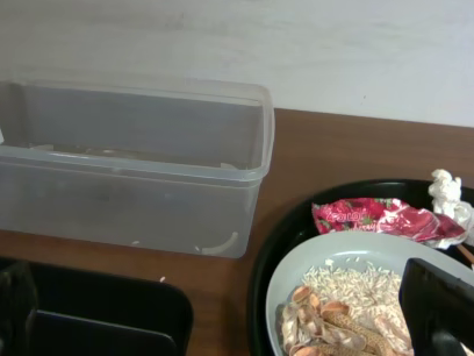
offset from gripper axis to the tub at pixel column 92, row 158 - 10 cm left; 6 cm down
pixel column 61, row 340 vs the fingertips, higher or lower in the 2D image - lower
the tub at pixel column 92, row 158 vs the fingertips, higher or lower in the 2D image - higher
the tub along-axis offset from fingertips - 18 cm
